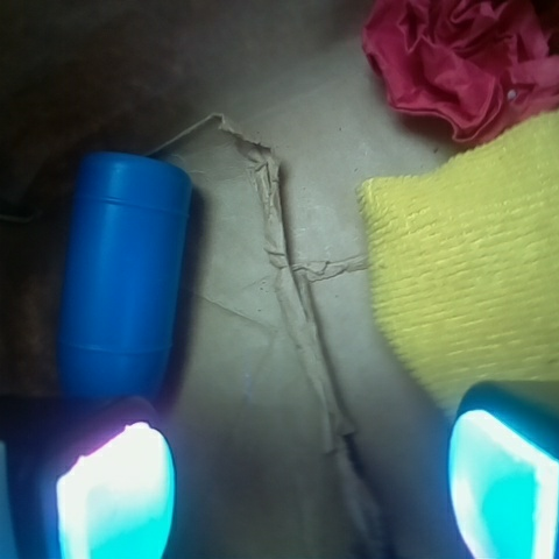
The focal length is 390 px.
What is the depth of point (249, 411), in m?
0.13
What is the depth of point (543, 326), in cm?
7.9
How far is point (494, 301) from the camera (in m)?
0.08
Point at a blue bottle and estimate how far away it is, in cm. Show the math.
Pixel: (133, 198)
Opposite edges: (66, 271), (179, 285)
Size in pixels = sqrt((179 - 66)^2 + (285 - 271)^2) = 114 px
Physical size ≈ 3.6 cm
Distance = focal length * physical size / size in pixels = 390 * 3.6 / 114 = 12.3 cm
